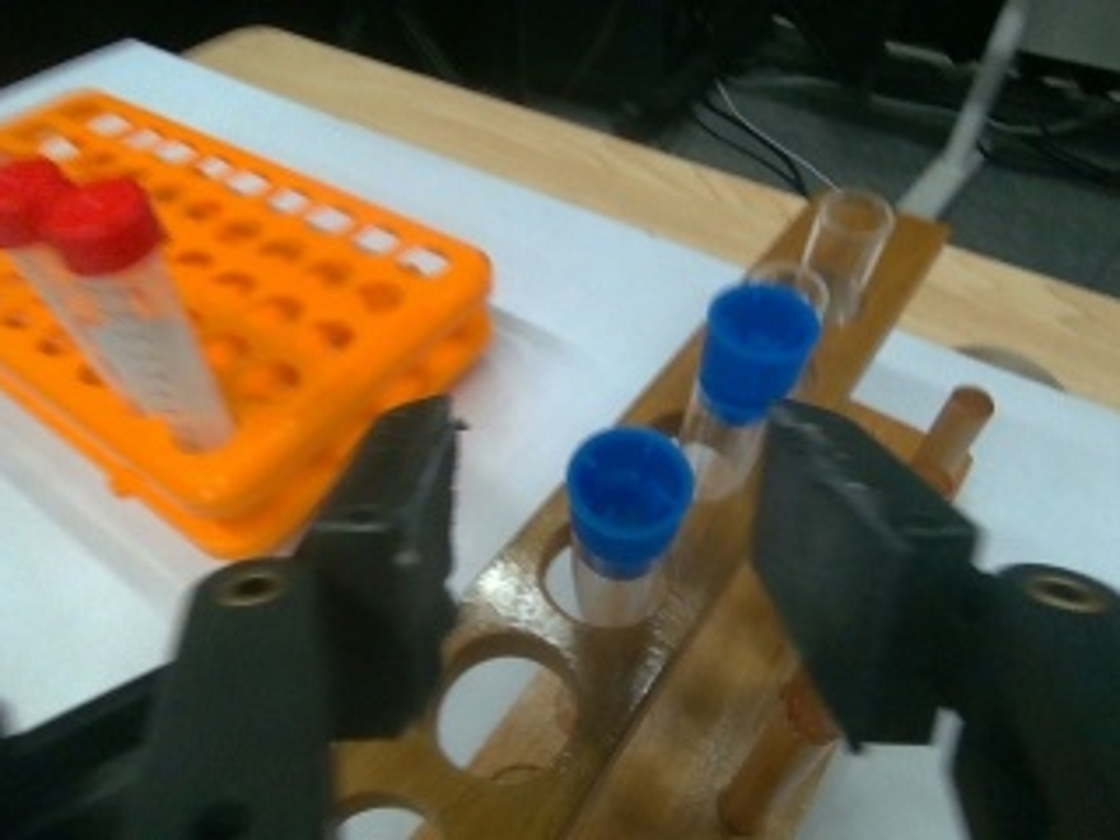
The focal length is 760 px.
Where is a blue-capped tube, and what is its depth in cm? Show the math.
Location: (628, 467)
Edges: (572, 526), (677, 526)
Span in the image = 677 - 572 = 105 px
Actual span ≈ 1.3 cm
Distance from the camera = focal length × actual span / span in the image = 760 × 1.3 / 105 = 9.4 cm
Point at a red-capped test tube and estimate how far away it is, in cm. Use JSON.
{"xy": [103, 225], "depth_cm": 14.6}
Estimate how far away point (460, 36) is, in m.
1.458
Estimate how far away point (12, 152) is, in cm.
31.4
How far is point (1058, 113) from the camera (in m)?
1.624
